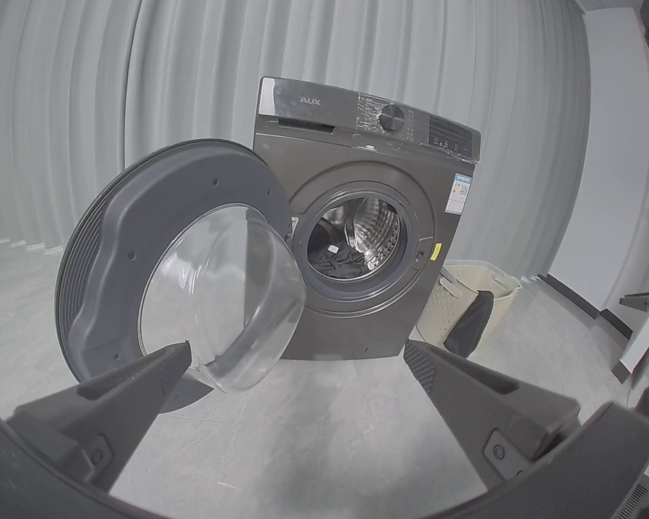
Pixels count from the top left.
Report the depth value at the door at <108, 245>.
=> 152 mm
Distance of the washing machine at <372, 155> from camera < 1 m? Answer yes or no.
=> Yes
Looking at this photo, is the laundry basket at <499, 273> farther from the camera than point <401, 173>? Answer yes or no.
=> Yes
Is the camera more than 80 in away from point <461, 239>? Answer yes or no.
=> No
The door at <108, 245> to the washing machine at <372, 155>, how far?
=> 510 mm
